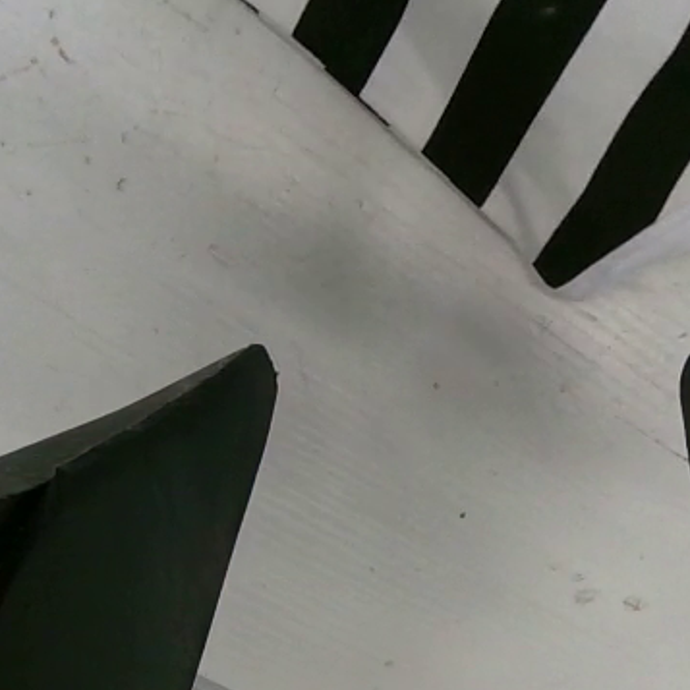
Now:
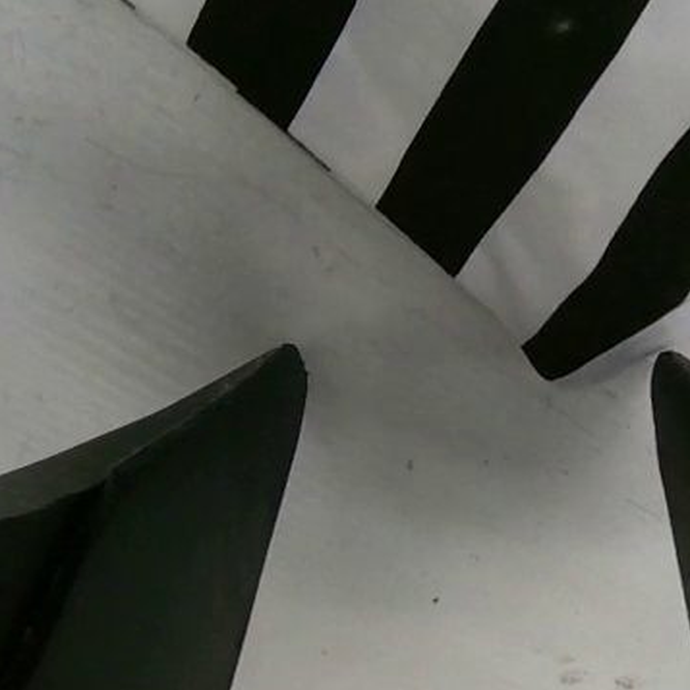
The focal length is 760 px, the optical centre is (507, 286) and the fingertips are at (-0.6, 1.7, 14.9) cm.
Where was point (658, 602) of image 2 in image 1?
[655, 519]
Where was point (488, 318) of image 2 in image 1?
[504, 242]
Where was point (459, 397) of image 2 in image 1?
[479, 314]
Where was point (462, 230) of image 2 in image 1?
[485, 169]
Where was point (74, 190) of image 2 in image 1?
[188, 162]
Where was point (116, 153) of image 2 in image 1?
[220, 133]
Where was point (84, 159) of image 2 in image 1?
[197, 139]
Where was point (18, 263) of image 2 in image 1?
[145, 221]
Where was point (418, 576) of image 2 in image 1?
[447, 492]
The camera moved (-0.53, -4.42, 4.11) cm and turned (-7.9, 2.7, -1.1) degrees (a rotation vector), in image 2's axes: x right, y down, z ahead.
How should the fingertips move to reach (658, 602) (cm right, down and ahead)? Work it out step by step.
Same point in image 1: (655, 519)
Lens distortion: small
Corrected for the turn = (655, 519) rotated by (7.9, -2.7, 1.1) degrees = (611, 409)
Parallax in y = 409 - 602 = -193 px
Pixels from centre = 409 - 286 = 123 px
Depth = (focal length * move down - pixels from centre * move ahead) / parallax = (760 * (-4.42) - 123 * 4.11) / (-193) = (-3359.2 - 505.53) / (-193) = -3864.73 / (-193) = 20.0 cm
Right of the camera = (x - centre x) * depth / focal length = (658 - 507) * 20.0 / 760 = 4.0 cm
Down from the camera = (y - centre y) * depth / focal length = (602 - 286) * 20.0 / 760 = 8.3 cm
From the fingertips = (right, down, depth) - fingertips = (4.0, 8.3, 20.0) - (-0.6, 1.7, 14.9) = (4.6, 6.6, 5.1) cm
If I closed now, would that point be between the fingertips? no
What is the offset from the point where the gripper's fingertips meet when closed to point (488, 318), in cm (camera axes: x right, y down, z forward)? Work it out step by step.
Same point in image 1: (504, 242)
Lens distortion: small
Corrected for the turn = (504, 242) rotated by (7.9, -2.7, 1.1) degrees = (470, 135)
Parallax in y = 135 - 318 = -183 px
Pixels from centre = 135 - 286 = -151 px
Depth = (focal length * move down - pixels from centre * move ahead) / parallax = (760 * (-4.42) - (-151) * 4.11) / (-183) = (-3359.2 - (-620.61)) / (-183) = -2738.59 / (-183) = 15.0 cm
Right of the camera = (x - centre x) * depth / focal length = (488 - 507) * 15.0 / 760 = -0.4 cm
Down from the camera = (y - centre y) * depth / focal length = (318 - 286) * 15.0 / 760 = 0.6 cm
From the fingertips = (right, down, depth) - fingertips = (-0.4, 0.6, 15.0) - (-0.6, 1.7, 14.9) = (0.2, -1.1, 0.1) cm
If I closed now, would that point be between the fingertips? maybe
